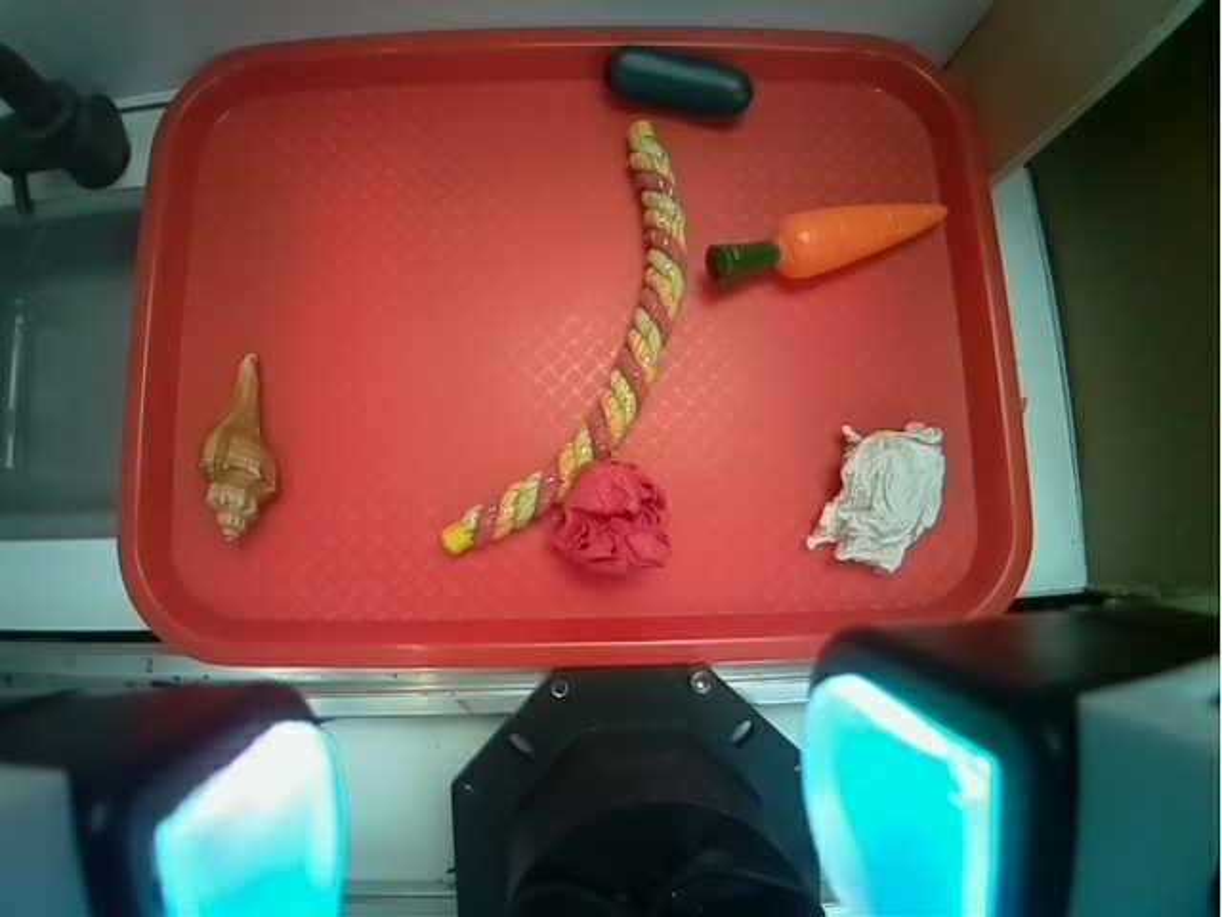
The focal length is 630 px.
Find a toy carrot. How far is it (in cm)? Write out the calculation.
Location: (841, 239)
Opposite edges: (820, 209), (832, 269)
Apparent span = √((832 − 820)² + (269 − 209)²) = 61 px
Real span ≈ 2.8 cm
Distance from the camera = focal length × real span ÷ apparent span = 630 × 2.8 ÷ 61 = 28.9 cm
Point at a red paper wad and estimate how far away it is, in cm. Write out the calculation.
Location: (611, 520)
Opposite edges: (603, 574), (626, 462)
Apparent span = √((626 − 603)² + (574 − 462)²) = 114 px
Real span ≈ 4.7 cm
Distance from the camera = focal length × real span ÷ apparent span = 630 × 4.7 ÷ 114 = 26.0 cm
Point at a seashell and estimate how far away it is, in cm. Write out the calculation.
Location: (239, 451)
Opposite edges: (200, 454), (264, 443)
Apparent span = √((264 − 200)² + (454 − 443)²) = 65 px
Real span ≈ 2.8 cm
Distance from the camera = focal length × real span ÷ apparent span = 630 × 2.8 ÷ 65 = 27.1 cm
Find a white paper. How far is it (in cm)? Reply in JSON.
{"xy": [879, 495], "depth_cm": 26.7}
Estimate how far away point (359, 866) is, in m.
0.274
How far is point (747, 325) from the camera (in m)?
0.299
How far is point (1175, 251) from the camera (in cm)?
23.8
